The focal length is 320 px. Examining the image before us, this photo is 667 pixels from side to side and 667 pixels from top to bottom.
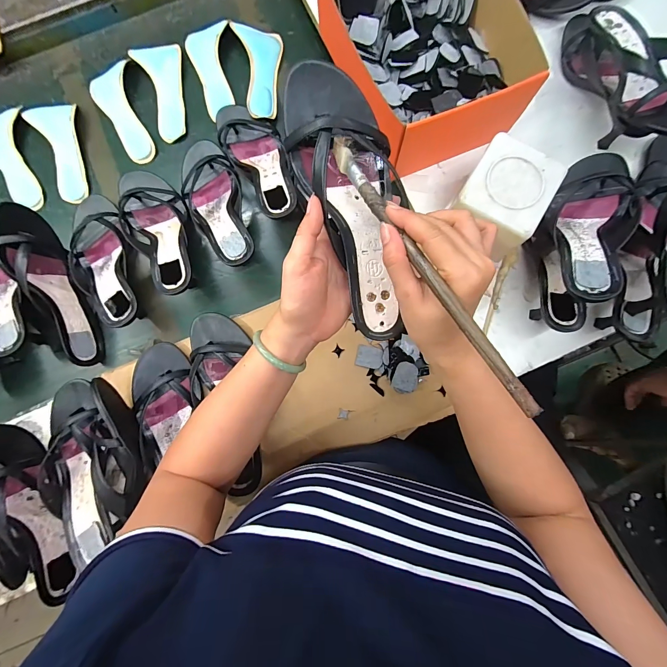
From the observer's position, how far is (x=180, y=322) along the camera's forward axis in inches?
20.10

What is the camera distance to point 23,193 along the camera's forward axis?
0.535 metres

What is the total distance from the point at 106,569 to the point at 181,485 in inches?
3.07

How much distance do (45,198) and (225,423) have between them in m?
0.533

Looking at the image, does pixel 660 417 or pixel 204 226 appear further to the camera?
pixel 660 417

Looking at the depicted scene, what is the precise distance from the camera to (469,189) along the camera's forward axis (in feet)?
1.263

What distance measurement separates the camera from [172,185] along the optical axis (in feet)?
1.726

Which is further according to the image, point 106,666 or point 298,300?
point 298,300

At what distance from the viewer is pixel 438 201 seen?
48.7 centimetres

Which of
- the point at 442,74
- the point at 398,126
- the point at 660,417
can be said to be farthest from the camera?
the point at 660,417

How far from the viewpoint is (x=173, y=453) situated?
332 mm

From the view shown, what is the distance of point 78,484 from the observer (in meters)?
0.432

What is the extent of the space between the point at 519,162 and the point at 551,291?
16.6 cm

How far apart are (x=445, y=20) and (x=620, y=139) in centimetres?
32.9

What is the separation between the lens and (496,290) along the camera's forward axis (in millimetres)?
469

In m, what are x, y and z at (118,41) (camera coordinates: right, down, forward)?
(-0.383, -0.522, 0.578)

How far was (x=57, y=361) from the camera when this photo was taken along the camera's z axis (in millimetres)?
505

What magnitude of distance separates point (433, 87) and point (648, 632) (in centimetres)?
60.1

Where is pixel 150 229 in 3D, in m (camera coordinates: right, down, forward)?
(-0.291, -0.165, 0.514)

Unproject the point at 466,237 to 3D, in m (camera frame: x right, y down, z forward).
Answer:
(0.104, -0.075, 0.254)

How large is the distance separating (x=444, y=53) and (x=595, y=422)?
3.051ft

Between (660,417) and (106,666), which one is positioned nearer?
(106,666)

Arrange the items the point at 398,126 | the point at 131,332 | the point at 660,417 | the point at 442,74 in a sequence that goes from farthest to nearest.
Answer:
the point at 660,417, the point at 131,332, the point at 442,74, the point at 398,126
